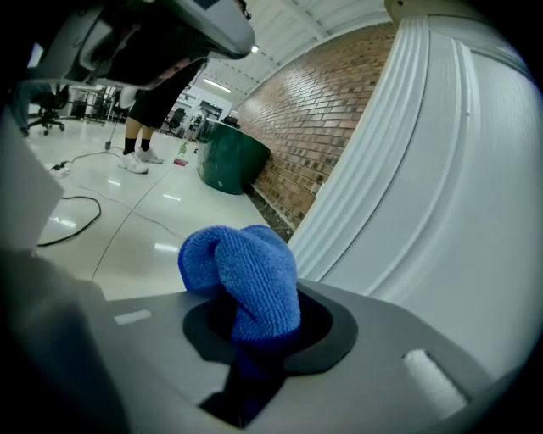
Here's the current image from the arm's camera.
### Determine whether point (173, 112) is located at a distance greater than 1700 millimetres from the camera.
Yes

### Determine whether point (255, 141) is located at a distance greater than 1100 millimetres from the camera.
No

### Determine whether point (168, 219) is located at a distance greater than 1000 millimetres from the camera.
No

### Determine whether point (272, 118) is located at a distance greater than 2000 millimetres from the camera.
No

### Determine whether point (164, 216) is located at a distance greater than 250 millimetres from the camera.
Yes

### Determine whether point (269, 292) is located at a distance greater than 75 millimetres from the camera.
No

